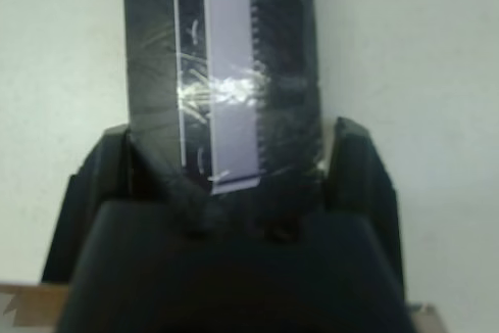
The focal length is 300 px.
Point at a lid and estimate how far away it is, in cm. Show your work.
Position in the image: (232, 51)
Edge pixels: (128, 66), (317, 60)
Apparent size = √((317 − 128)² + (66 − 60)²) = 189 px
True size ≈ 5.5 cm
Depth = focal length × true size ÷ apparent size = 300 × 5.5 ÷ 189 = 8.7 cm
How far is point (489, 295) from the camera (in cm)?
11.6
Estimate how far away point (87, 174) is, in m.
0.081
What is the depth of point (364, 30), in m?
0.123
